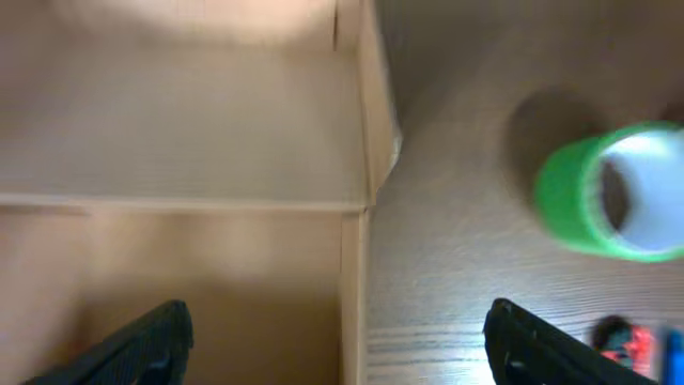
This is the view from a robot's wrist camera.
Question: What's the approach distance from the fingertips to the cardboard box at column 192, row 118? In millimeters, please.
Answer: 118 mm

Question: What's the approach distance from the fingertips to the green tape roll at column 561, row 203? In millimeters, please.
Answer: 148 mm

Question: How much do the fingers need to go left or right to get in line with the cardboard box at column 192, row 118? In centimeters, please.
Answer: left: 8.2 cm

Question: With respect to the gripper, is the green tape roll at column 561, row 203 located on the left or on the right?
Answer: right

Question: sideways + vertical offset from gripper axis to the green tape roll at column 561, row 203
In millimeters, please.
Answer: right: 157 mm, then down: 43 mm

